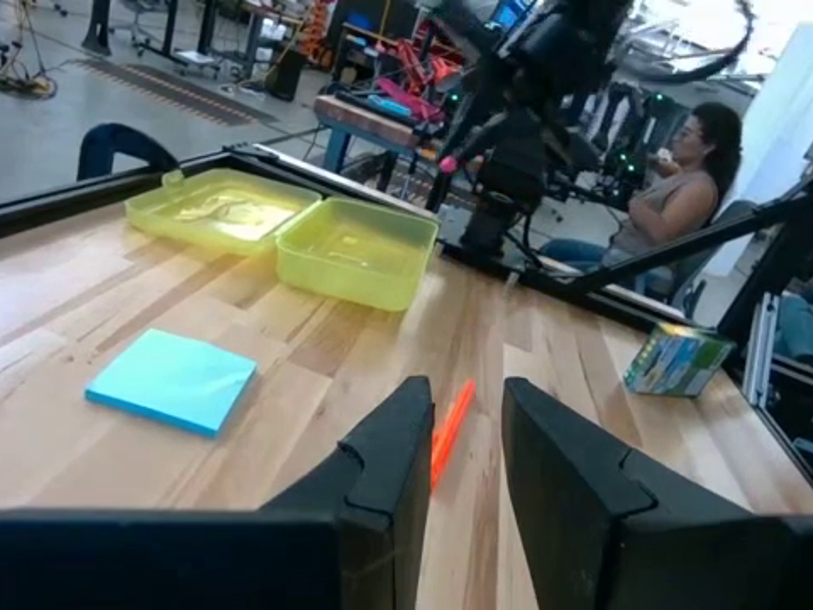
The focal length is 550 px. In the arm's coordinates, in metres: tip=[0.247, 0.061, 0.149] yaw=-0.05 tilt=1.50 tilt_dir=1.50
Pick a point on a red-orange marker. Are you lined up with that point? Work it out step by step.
Red-orange marker: at (446, 432)
Where the gripper would land if lowered straight down: below the picture
Error right in the picture ≈ 0.061 m
Error up in the picture ≈ 0.225 m
Picture right, in the arm's axes = (cos(yaw), sin(yaw)) = (cos(-0.05), sin(-0.05)) = (0.999, -0.050)
Picture up, in the arm's axes = (-sin(yaw), cos(yaw)) = (0.050, 0.999)
Move = error right × picture right + error up × picture up = 0.061 × (0.999, -0.050) + 0.225 × (0.050, 0.999) = (0.072, 0.222) m
New position = tip + move = (0.247, 0.061) + (0.072, 0.222) = (0.319, 0.283) m
Distance to move = √(0.072² + 0.222²) = 0.233 m
Lined up (within 0.02 m)? 0.233 ≥ 0.02, so no
